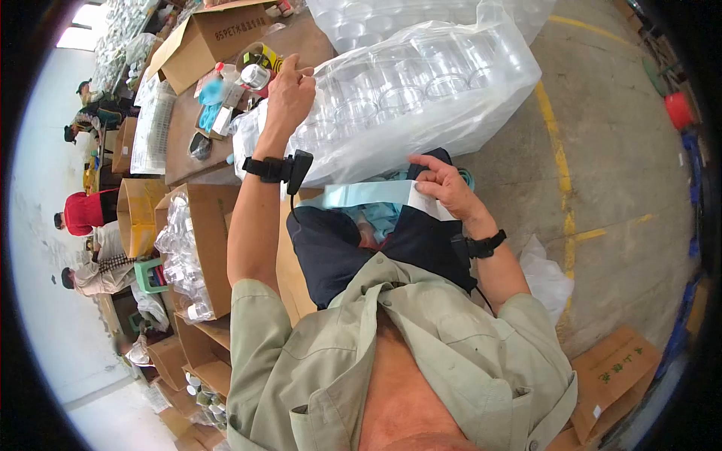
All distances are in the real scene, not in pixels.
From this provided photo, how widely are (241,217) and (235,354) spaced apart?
19.3 cm

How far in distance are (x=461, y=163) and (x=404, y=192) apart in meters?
0.702

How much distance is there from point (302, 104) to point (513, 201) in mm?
996

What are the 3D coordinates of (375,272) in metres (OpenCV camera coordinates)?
(0.024, 0.103, 0.457)

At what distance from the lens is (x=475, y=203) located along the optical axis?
0.385 meters

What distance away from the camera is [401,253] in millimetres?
571

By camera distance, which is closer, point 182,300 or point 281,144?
point 281,144

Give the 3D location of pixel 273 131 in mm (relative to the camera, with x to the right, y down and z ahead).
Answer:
(-125, -124, 286)

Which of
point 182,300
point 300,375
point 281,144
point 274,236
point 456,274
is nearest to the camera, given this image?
point 300,375

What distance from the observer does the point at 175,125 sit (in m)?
0.954

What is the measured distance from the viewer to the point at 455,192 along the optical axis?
0.377m

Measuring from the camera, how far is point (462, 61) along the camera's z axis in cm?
33.0

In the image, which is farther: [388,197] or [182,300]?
[182,300]

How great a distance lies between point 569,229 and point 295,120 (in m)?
1.235

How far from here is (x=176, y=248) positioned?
2.469ft

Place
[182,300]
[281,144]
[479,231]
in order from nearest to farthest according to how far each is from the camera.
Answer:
1. [281,144]
2. [479,231]
3. [182,300]

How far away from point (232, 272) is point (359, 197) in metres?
0.280

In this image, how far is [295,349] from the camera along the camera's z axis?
0.842ft

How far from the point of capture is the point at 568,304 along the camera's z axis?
80.7 centimetres

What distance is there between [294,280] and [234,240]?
69.1 centimetres

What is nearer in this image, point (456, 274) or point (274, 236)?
point (274, 236)

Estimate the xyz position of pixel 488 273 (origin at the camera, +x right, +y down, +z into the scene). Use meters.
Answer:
(0.241, 0.101, 0.393)

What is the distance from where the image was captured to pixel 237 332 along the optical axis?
24.5cm
